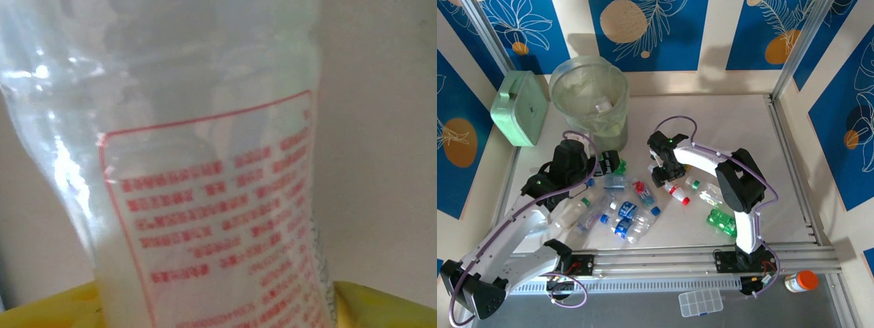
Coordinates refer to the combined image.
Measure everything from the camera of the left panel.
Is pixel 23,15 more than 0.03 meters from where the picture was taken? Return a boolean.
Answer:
True
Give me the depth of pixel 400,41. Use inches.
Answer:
Approx. 3.4 inches
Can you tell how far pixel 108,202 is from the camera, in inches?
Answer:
Approx. 2.1 inches
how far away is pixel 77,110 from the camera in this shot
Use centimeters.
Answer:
Approx. 5.1 centimeters
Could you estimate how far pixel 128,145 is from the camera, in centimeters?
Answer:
Approx. 5.1 centimeters
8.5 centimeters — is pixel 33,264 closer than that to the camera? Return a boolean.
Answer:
False
